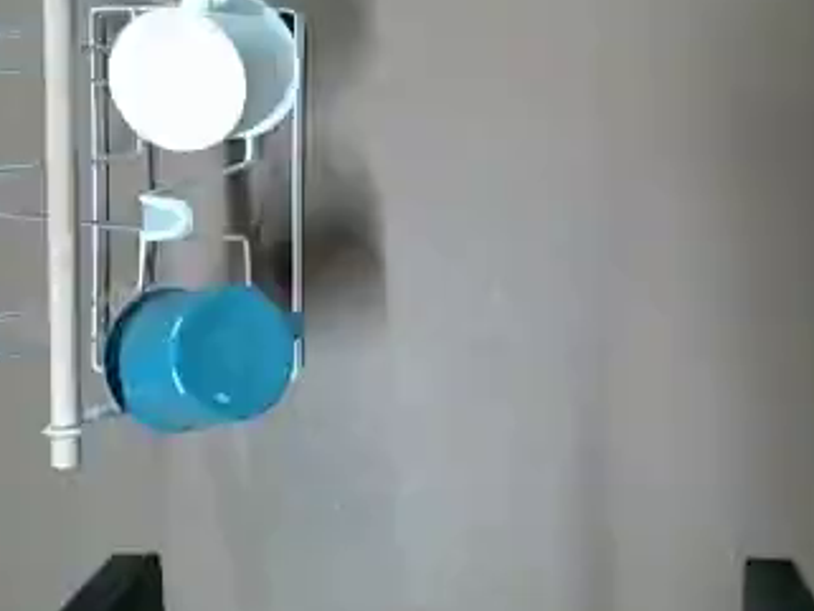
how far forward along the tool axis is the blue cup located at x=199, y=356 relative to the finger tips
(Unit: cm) 29.6
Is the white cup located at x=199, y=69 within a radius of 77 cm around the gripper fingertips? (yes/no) Yes.
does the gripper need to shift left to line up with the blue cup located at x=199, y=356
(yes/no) Yes.
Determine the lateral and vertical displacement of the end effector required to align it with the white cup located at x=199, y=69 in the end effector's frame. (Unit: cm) left by 14.1 and up by 9.7
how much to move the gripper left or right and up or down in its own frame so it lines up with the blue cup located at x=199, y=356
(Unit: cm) left by 14.2 and down by 3.5
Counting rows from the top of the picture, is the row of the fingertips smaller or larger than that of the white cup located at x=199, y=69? Larger.
